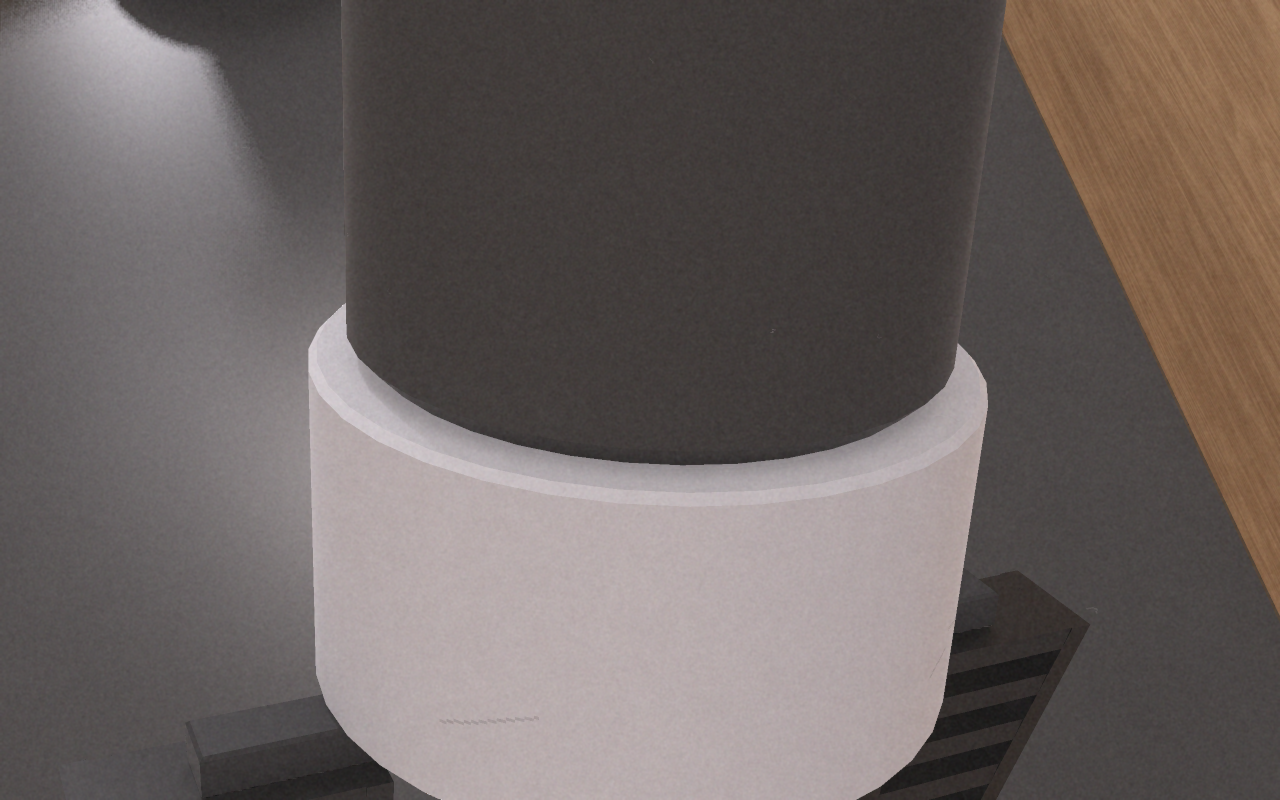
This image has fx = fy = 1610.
1. Next, the distance between point (1038, 460) and point (402, 188). Use cm. Tell me briefly.
About 33.3 cm apart.
2. am i right that point (376, 273) is further from camera than point (101, 124)
no
3. Are the camera and point (66, 574) separated by more than 32 cm?
yes
4. How far is point (698, 533) from where the picture was taken (cm)? Tell me briefly.
Roughly 16.5 cm.
5. Looking at this photo, is point (579, 365) farther from the camera than point (1038, 460)?
no
6. How far back from the lens is point (402, 188) (cm)? Answer in a sentence.
The camera is 16.7 cm from point (402, 188).
